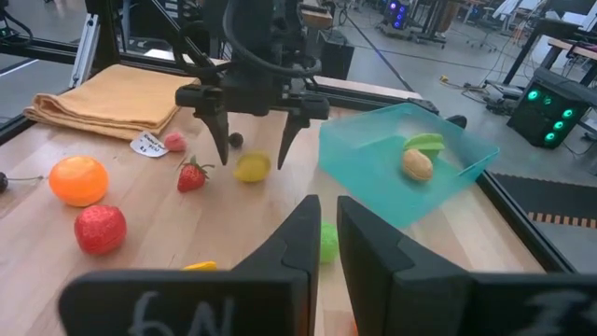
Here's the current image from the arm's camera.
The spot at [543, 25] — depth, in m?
3.08
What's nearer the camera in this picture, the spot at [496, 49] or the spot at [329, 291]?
spot at [329, 291]
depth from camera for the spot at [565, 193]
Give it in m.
2.08
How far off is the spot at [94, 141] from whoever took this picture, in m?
0.44
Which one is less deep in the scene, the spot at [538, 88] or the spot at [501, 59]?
spot at [538, 88]
